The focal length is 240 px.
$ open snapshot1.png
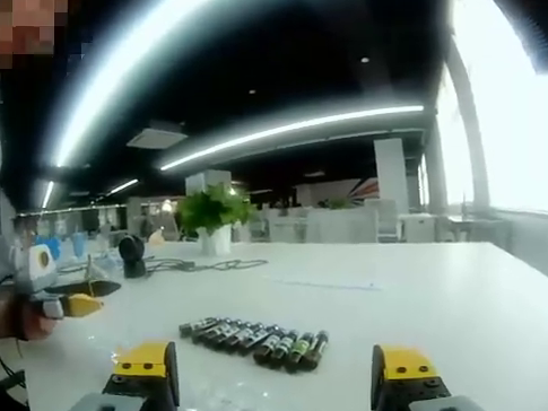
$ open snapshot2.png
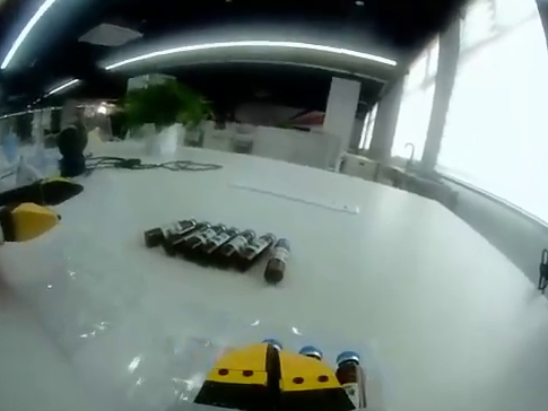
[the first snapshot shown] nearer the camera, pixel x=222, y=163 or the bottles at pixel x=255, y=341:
The bottles at pixel x=255, y=341
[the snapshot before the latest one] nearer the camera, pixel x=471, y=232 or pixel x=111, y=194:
Pixel x=471, y=232
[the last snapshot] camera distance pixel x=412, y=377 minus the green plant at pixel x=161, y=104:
-64 centimeters
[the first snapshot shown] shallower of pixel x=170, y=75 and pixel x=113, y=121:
Pixel x=170, y=75
